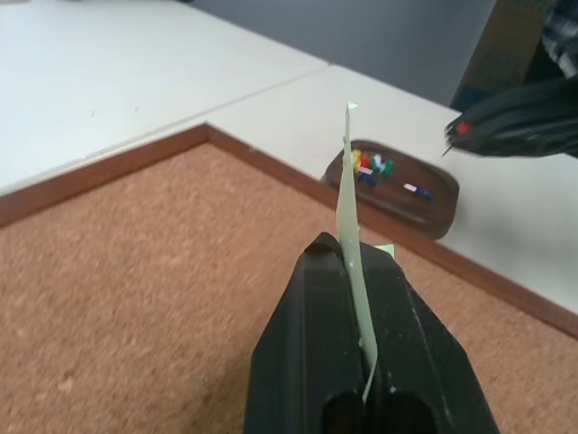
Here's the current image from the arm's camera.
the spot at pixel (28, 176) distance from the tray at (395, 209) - 8.2 inches
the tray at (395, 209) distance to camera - 10.8 inches
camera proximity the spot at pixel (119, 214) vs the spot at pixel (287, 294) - The spot at pixel (287, 294)
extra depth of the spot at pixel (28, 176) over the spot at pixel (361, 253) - 6.2 inches
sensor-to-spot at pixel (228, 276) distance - 7.6 inches
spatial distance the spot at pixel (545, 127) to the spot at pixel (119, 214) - 8.2 inches
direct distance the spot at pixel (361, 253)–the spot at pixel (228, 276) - 4.8 inches
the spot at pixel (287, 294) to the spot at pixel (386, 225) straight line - 7.4 inches
